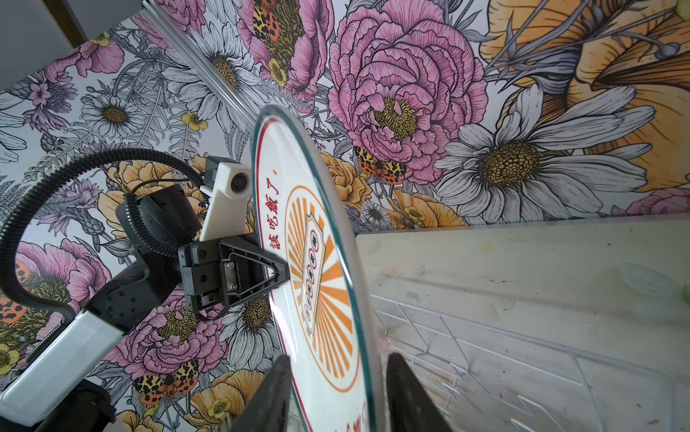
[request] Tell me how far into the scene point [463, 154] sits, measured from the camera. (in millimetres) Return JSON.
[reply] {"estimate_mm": 478}
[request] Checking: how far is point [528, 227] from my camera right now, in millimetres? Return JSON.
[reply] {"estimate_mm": 473}
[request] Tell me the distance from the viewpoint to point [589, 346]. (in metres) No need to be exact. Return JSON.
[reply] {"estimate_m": 0.31}
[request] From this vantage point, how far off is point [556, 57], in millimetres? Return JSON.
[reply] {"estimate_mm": 304}
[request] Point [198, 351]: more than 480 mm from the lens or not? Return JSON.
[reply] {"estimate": true}
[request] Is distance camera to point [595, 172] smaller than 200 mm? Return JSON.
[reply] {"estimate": false}
